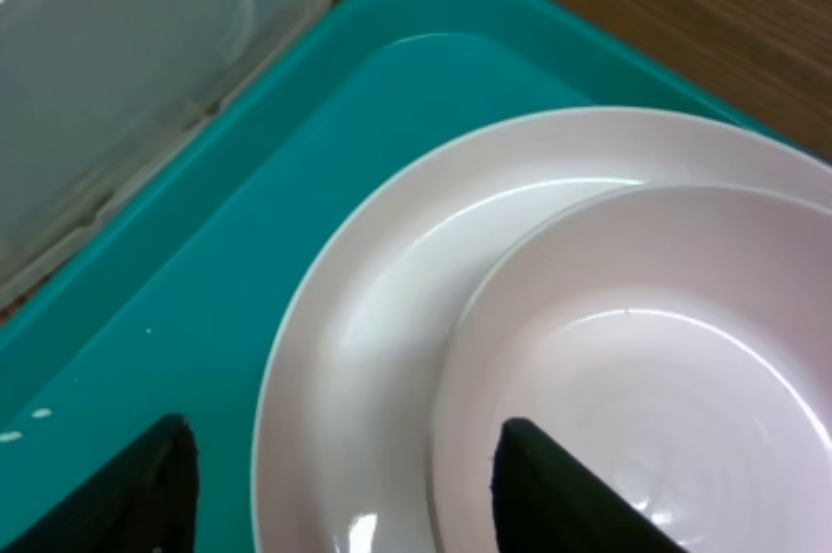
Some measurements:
In the image, the teal tray at (443, 53) is, relative to the white bowl at (770, 375), on the left.
To get the white bowl at (770, 375) to the position of the plate at (392, 279), move it in camera terms 95 mm to the left, 23 mm up and 16 mm forward.
The vertical direction in the image that takes the gripper away from the teal tray at (443, 53) is down.
